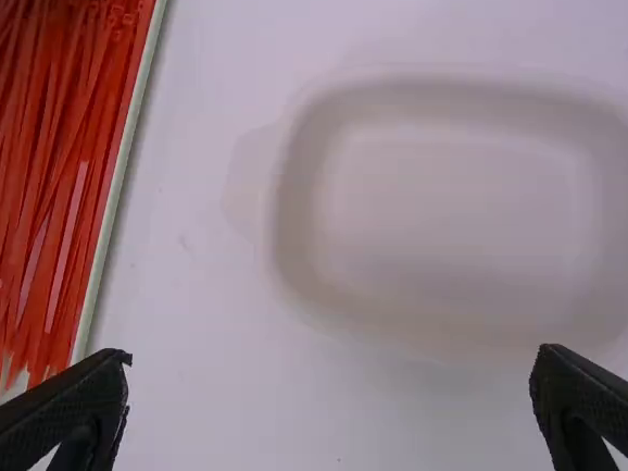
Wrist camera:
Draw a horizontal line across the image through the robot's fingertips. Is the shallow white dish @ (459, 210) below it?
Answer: No.
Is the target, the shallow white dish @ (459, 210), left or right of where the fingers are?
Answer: Right.
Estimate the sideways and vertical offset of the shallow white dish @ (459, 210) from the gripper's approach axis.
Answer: Right by 7.3cm, down by 3.2cm.
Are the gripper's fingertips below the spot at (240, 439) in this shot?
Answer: No.
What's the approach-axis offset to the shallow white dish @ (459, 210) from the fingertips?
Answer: Approximately 15.2cm.
